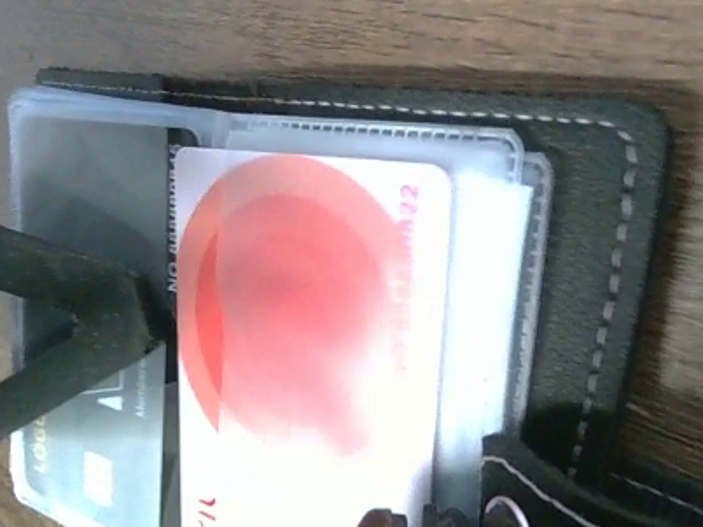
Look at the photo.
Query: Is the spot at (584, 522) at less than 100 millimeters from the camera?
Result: Yes.
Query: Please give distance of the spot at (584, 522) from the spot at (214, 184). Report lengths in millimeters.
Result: 77 millimeters.
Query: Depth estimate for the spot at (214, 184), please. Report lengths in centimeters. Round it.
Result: 11 centimeters.
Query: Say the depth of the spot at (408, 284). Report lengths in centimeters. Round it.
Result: 9 centimeters.
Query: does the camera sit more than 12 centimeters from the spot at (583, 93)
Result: No.
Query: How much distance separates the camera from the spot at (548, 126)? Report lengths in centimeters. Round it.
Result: 8 centimeters.
